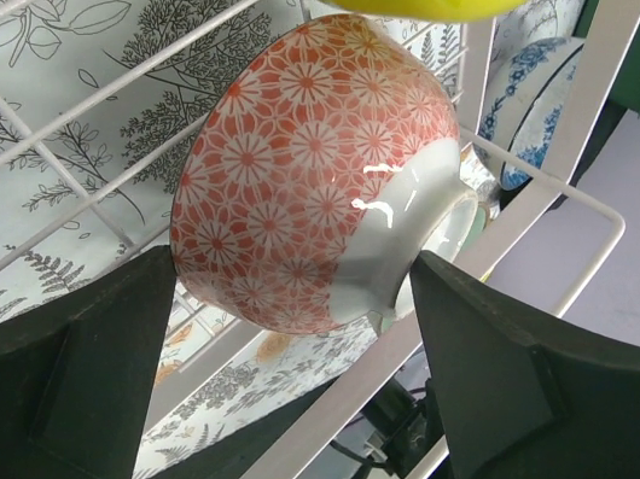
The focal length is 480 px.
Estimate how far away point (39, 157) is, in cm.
15.9
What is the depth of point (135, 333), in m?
0.113
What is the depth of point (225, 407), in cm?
37.0
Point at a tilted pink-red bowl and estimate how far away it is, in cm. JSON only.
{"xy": [318, 174], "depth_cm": 11.4}
